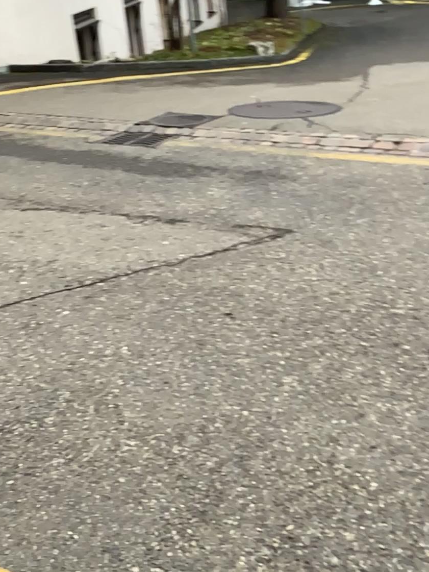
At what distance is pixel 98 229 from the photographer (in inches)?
170

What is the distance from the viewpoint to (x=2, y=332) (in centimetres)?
328

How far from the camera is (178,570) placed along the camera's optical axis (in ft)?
6.70

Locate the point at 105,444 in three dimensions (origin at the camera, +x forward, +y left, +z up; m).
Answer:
(2.55, 0.34, -0.49)

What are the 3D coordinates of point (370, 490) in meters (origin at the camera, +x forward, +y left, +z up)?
(2.28, -0.43, -0.57)

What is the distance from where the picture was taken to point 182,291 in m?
3.56

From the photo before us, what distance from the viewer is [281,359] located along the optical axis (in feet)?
9.71

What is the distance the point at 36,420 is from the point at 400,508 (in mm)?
1194

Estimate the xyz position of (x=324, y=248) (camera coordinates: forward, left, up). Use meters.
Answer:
(3.92, -0.53, 0.18)

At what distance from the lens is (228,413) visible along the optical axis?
266 cm

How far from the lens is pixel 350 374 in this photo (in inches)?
112

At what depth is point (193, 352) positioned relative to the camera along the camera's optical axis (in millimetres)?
3047

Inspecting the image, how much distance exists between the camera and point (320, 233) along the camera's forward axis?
13.5 ft
